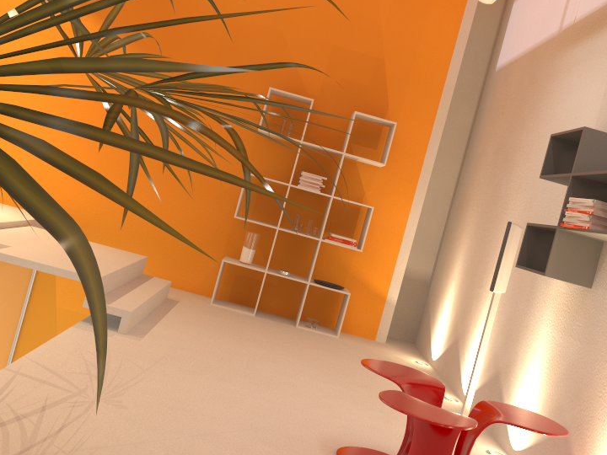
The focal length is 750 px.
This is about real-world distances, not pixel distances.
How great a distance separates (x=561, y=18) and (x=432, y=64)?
1.72 metres

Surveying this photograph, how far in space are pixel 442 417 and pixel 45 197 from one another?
7.73 ft

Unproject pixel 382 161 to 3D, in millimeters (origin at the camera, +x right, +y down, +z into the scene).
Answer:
(728, -611, 6852)

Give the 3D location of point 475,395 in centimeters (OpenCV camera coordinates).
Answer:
(119, 116, 516)

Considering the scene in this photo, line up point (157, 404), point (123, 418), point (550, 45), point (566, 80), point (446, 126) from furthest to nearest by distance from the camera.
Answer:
point (446, 126) > point (550, 45) > point (566, 80) > point (157, 404) > point (123, 418)

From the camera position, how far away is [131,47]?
695 centimetres

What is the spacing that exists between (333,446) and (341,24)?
4.48m

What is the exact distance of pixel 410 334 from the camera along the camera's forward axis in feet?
25.0

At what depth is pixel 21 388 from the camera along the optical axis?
130 inches

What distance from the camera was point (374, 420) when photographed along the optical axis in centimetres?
431

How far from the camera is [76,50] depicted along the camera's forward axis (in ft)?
22.8

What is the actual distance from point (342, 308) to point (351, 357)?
0.93 metres

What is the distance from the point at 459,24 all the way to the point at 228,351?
3.94m

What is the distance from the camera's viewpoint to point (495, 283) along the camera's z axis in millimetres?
4572

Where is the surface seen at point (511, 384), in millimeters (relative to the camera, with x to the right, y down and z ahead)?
(1266, 956, 4547)

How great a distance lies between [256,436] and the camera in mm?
3493

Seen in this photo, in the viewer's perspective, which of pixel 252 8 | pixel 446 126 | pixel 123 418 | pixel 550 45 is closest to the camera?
pixel 123 418

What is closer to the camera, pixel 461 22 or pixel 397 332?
pixel 461 22

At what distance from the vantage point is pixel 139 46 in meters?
6.95

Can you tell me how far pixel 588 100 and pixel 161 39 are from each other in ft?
13.3

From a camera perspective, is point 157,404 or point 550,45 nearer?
point 157,404

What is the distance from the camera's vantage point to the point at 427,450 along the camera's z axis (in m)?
3.11
